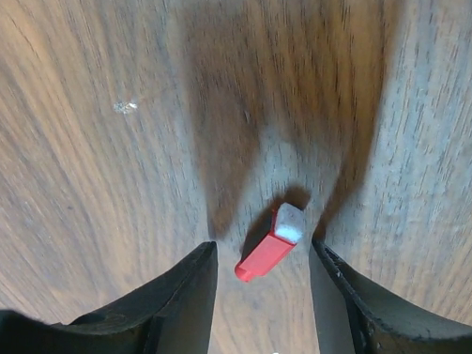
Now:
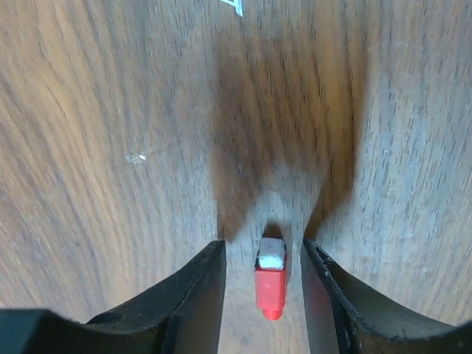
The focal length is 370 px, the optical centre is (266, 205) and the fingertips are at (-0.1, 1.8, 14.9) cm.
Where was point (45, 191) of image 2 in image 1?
[27, 148]
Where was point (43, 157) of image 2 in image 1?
[19, 109]
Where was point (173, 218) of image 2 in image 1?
[172, 176]
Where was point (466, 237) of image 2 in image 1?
out of view
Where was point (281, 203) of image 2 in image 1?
[296, 156]
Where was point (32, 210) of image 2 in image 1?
[15, 171]
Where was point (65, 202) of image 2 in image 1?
[50, 161]
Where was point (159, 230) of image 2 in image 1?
[158, 190]
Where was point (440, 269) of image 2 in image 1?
out of view
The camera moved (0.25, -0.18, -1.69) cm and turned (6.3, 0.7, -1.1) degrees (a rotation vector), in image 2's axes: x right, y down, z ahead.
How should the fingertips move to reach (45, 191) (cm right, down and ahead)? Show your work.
In image 1: (27, 148)
Lens distortion: small
Without the rotation = (27, 148) rotated by (-6.3, -0.7, 1.1) degrees = (24, 184)
Shift in x = 24 - 45 = -21 px
Pixels from centre = 24 - 266 = -242 px
Depth = (focal length * move right - pixels from centre * move ahead) / shift = (370 * 0.25 - (-242) * (-1.69)) / (-21) = (92.5 - 408.98) / (-21) = -316.48 / (-21) = 15.1 cm
Right of the camera = (x - centre x) * depth / focal length = (45 - 266) * 15.1 / 370 = -9.0 cm
Down from the camera = (y - centre y) * depth / focal length = (191 - 205) * 15.1 / 370 = -0.6 cm
Offset = (right, down, depth) - fingertips = (-9.0, -0.6, 15.1) - (-0.1, 1.8, 14.9) = (-8.9, -2.4, 0.2) cm
Between the fingers? no
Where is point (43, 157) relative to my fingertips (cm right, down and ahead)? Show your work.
In image 1: (19, 109)
Lens distortion: small
Without the rotation = (19, 109) rotated by (-6.3, -0.7, 1.1) degrees = (20, 146)
Shift in x = 20 - 43 = -23 px
Pixels from centre = 20 - 266 = -246 px
Depth = (focal length * move right - pixels from centre * move ahead) / shift = (370 * 0.25 - (-246) * (-1.69)) / (-23) = (92.5 - 415.74) / (-23) = -323.24 / (-23) = 14.1 cm
Right of the camera = (x - centre x) * depth / focal length = (43 - 266) * 14.1 / 370 = -8.5 cm
Down from the camera = (y - centre y) * depth / focal length = (157 - 205) * 14.1 / 370 = -1.8 cm
Offset = (right, down, depth) - fingertips = (-8.5, -1.8, 14.1) - (-0.1, 1.8, 14.9) = (-8.4, -3.6, -0.8) cm
Between the fingers? no
